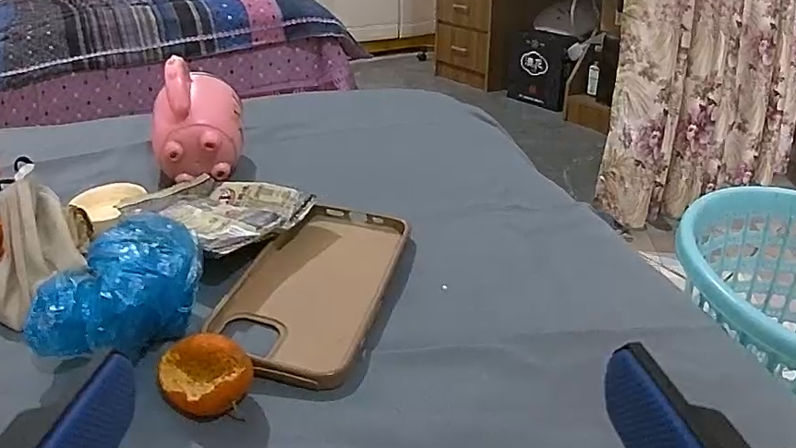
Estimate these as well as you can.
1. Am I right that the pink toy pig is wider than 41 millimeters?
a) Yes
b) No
a
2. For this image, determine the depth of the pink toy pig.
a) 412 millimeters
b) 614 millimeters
a
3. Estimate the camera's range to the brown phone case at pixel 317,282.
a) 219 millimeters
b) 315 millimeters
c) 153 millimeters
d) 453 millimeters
b
